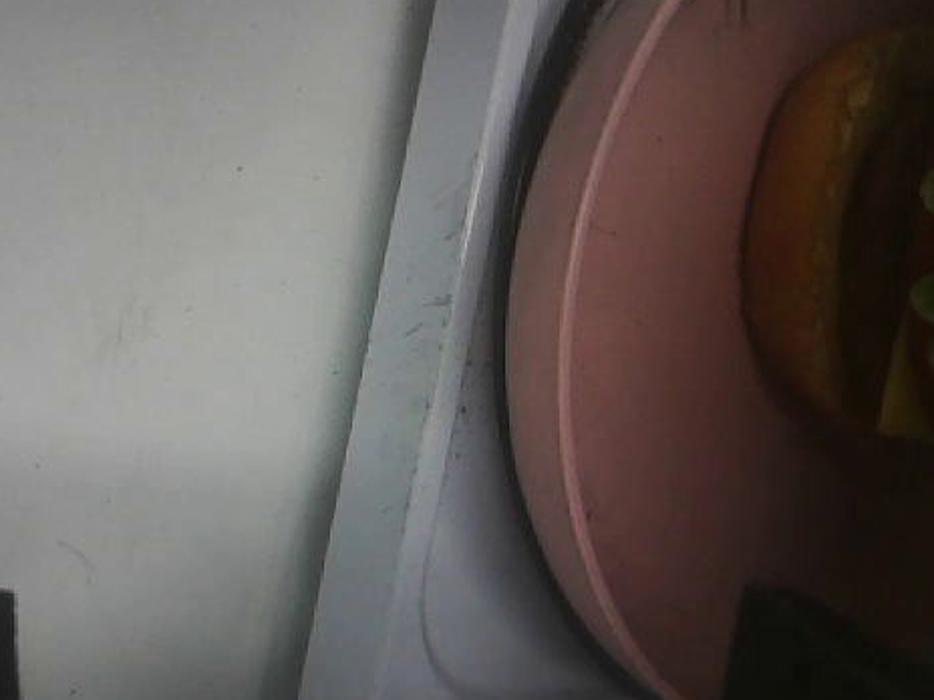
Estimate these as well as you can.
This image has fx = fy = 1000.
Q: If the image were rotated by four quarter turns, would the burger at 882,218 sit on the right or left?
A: right
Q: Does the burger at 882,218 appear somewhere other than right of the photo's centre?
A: no
